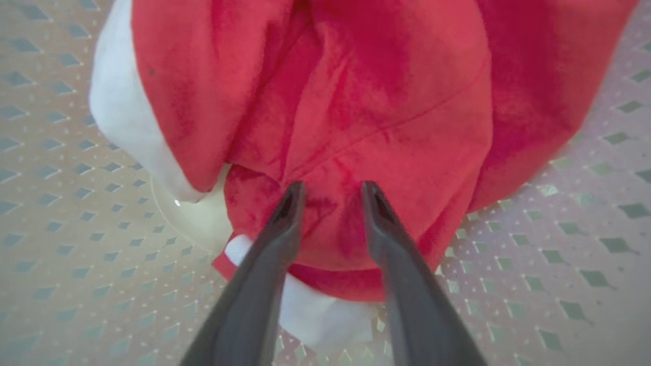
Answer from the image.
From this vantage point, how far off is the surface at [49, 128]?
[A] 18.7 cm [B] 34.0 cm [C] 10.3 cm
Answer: [C] 10.3 cm
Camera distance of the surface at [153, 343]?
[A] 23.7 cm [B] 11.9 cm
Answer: [B] 11.9 cm
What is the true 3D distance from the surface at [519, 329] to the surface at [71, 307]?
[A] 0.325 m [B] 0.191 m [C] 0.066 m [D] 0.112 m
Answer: [B] 0.191 m
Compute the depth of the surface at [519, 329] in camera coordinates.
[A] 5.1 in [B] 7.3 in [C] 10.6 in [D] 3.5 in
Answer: [D] 3.5 in
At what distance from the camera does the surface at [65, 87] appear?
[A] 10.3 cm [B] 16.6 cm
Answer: [A] 10.3 cm
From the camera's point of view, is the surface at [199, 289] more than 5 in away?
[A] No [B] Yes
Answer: [B] Yes
